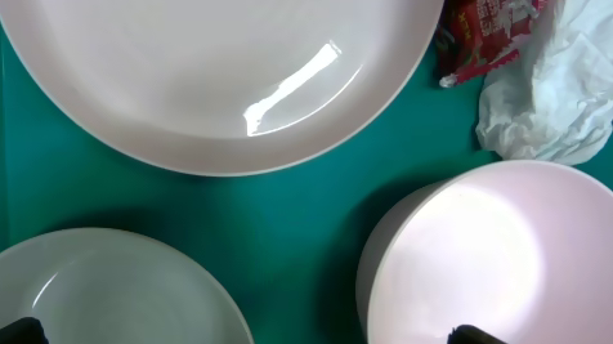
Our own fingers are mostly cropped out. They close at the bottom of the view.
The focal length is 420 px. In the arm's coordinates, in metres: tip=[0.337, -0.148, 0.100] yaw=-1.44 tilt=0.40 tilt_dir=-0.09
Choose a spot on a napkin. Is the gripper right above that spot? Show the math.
Napkin: at (563, 66)
Going straight down, the gripper lands at: (226, 252)
Error right in the image ≈ 0.132 m
Error up in the image ≈ 0.082 m
Image right, in the arm's axes = (cos(yaw), sin(yaw)) = (cos(-1.44), sin(-1.44)) = (0.130, -0.991)
Image up, in the arm's axes = (-sin(yaw), cos(yaw)) = (0.991, 0.130)
Move = error right × image right + error up × image up = 0.132 × (0.130, -0.991) + 0.082 × (0.991, 0.130) = (0.098, -0.120) m
Target = tip + move = (0.337, -0.148) + (0.098, -0.120) = (0.435, -0.268) m
Distance to move = √(0.098² + (-0.120)²) = 0.155 m
Lined up (within 0.02 m)? 0.155 ≥ 0.02, so no
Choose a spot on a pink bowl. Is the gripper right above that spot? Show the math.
Pink bowl: at (505, 282)
Going straight down, the gripper lands at: (226, 252)
Error right in the image ≈ 0.138 m
Error up in the image ≈ -0.016 m
Image right, in the arm's axes = (cos(yaw), sin(yaw)) = (cos(-1.44), sin(-1.44)) = (0.130, -0.991)
Image up, in the arm's axes = (-sin(yaw), cos(yaw)) = (0.991, 0.130)
Move = error right × image right + error up × image up = 0.138 × (0.130, -0.991) + (-0.016) × (0.991, 0.130) = (0.002, -0.139) m
Target = tip + move = (0.337, -0.148) + (0.002, -0.139) = (0.339, -0.287) m
Distance to move = √(0.002² + (-0.139)²) = 0.139 m
Lined up (within 0.02 m)? 0.139 ≥ 0.02, so no
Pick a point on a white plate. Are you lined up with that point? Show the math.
White plate: at (209, 50)
Going straight down, the gripper lands at: (226, 252)
Error right in the image ≈ -0.009 m
Error up in the image ≈ 0.092 m
Image right, in the arm's axes = (cos(yaw), sin(yaw)) = (cos(-1.44), sin(-1.44)) = (0.130, -0.991)
Image up, in the arm's axes = (-sin(yaw), cos(yaw)) = (0.991, 0.130)
Move = error right × image right + error up × image up = -0.009 × (0.130, -0.991) + 0.092 × (0.991, 0.130) = (0.090, 0.021) m
Target = tip + move = (0.337, -0.148) + (0.090, 0.021) = (0.427, -0.127) m
Distance to move = √(0.090² + 0.021²) = 0.092 m
Lined up (within 0.02 m)? 0.092 ≥ 0.02, so no
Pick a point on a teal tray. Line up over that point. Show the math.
Teal tray: at (312, 219)
Going straight down, the gripper lands at: (226, 252)
Error right in the image ≈ 0.039 m
Error up in the image ≈ 0.016 m
Image right, in the arm's axes = (cos(yaw), sin(yaw)) = (cos(-1.44), sin(-1.44)) = (0.130, -0.991)
Image up, in the arm's axes = (-sin(yaw), cos(yaw)) = (0.991, 0.130)
Move = error right × image right + error up × image up = 0.039 × (0.130, -0.991) + 0.016 × (0.991, 0.130) = (0.021, -0.037) m
Target = tip + move = (0.337, -0.148) + (0.021, -0.037) = (0.358, -0.185) m
Distance to move = √(0.021² + (-0.037)²) = 0.043 m
Already lined up (within 0.02 m)? 0.043 ≥ 0.02, so no
